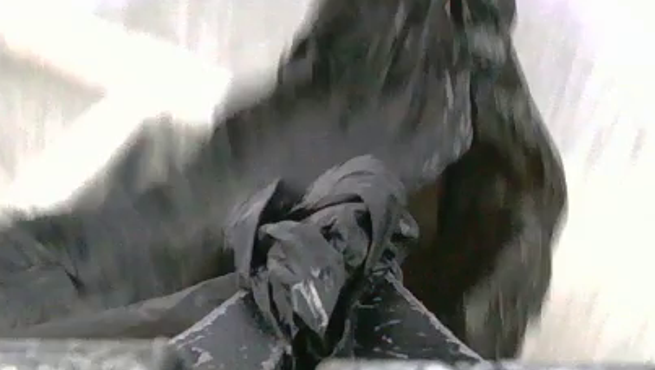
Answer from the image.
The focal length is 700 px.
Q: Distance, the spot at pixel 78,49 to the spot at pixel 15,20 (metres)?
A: approx 0.074 m
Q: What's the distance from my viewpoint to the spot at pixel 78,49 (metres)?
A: It's about 0.686 m away.
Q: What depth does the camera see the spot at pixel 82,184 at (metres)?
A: That's 0.596 m.
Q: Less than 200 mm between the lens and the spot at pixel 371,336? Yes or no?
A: yes
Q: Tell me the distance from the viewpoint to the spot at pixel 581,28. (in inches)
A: I'd estimate 30.2 in.
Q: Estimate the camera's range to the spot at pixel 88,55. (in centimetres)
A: That's 68.4 cm.
